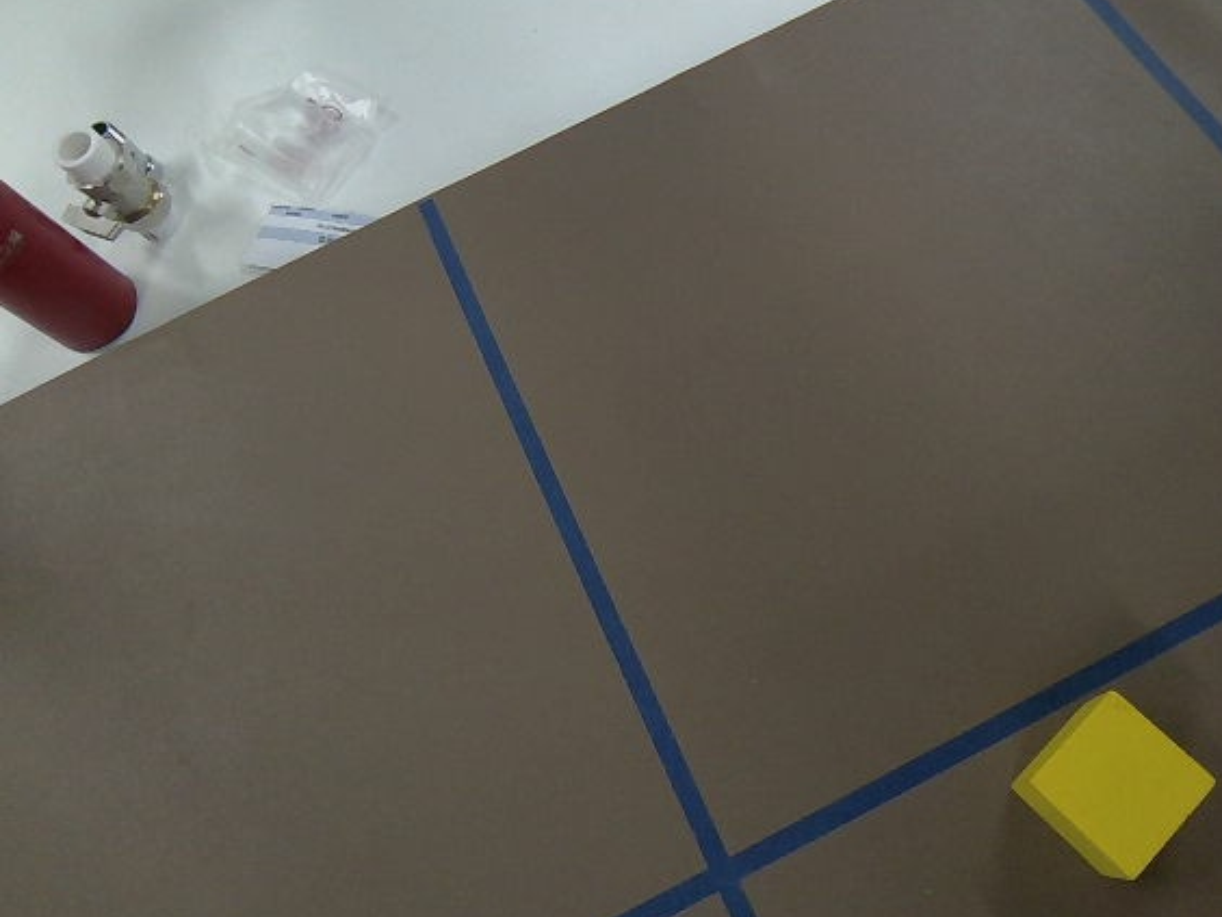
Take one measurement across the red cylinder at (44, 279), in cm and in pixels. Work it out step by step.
Physical span ≈ 6.0 cm
Opposite edges: (18, 314), (76, 239)
Span in pixels = √((76 − 18)² + (314 − 239)²) = 95 px
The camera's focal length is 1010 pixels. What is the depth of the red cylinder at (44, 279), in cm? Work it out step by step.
Distance from the camera = focal length × physical span ÷ span in pixels = 1010 × 6.0 ÷ 95 = 63.8 cm
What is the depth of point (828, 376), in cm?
51.7
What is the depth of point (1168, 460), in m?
0.478
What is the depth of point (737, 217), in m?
0.559
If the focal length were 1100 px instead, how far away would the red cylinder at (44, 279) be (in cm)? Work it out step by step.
Distance from the camera = focal length × physical span ÷ span in pixels = 1100 × 6.0 ÷ 95 = 69.5 cm
